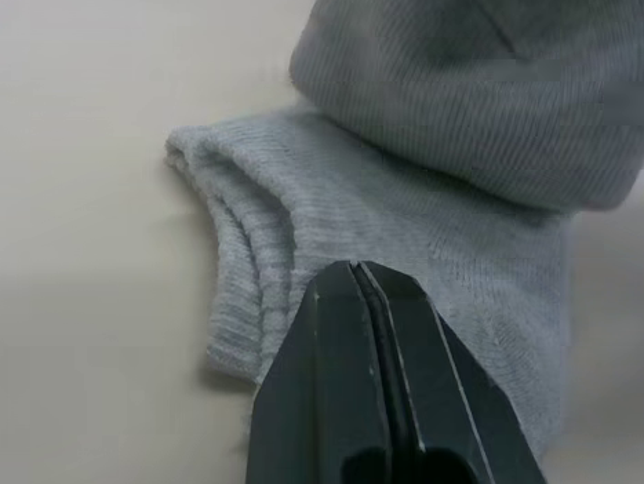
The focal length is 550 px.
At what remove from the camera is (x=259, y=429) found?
0.217 ft

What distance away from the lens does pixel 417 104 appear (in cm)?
12.9

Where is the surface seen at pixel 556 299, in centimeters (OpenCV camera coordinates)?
(5.1, 1.3, 12.1)

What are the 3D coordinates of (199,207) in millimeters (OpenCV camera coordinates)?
(-27, -8, 119)

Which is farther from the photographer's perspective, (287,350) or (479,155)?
(479,155)

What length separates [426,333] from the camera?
0.230ft

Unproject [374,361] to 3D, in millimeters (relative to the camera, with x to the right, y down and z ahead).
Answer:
(6, 15, 66)

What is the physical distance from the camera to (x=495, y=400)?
0.211ft

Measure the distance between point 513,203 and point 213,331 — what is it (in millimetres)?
85

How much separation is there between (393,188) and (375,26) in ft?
0.123

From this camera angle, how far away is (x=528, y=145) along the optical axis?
0.127 metres

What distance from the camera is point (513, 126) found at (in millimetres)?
125

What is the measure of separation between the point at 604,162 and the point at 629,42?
2.6 centimetres

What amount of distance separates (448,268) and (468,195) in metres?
0.028

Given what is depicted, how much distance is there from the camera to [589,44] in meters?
0.119

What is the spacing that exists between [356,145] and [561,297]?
0.198 ft

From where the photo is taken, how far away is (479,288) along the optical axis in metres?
0.114

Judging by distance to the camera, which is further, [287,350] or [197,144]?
[197,144]

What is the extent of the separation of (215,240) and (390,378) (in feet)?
0.188

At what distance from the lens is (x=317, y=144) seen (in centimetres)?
13.4

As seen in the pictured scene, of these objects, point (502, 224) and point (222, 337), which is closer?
point (222, 337)
